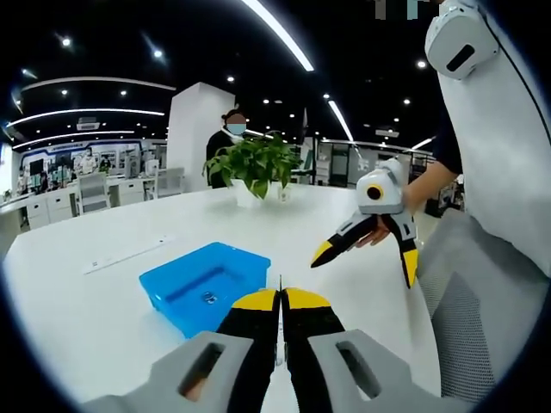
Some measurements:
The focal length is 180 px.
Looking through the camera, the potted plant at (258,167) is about 686 millimetres away.
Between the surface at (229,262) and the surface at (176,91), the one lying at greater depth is the surface at (176,91).
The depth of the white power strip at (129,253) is 304 millimetres.
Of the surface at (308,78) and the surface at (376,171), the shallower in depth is the surface at (376,171).
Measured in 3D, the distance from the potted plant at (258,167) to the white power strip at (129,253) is 533 millimetres.
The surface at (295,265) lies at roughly 350 millimetres from the camera.
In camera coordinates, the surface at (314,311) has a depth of 76 millimetres.
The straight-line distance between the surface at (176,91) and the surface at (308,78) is 2892 millimetres.
